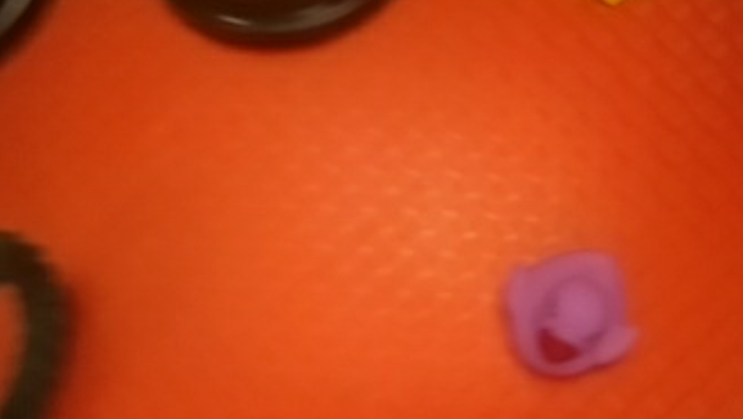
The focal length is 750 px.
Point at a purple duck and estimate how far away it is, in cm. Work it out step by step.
Location: (570, 316)
Edge pixels: (507, 330), (627, 300)
Span in pixels = √((627 - 507)² + (330 - 300)²) = 124 px
Real span ≈ 4.0 cm
Depth = focal length × real span / span in pixels = 750 × 4.0 / 124 = 24.2 cm
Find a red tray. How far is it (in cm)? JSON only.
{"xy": [437, 46], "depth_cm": 25.2}
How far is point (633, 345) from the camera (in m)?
0.24
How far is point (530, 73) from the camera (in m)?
0.25
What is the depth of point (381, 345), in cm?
23.8
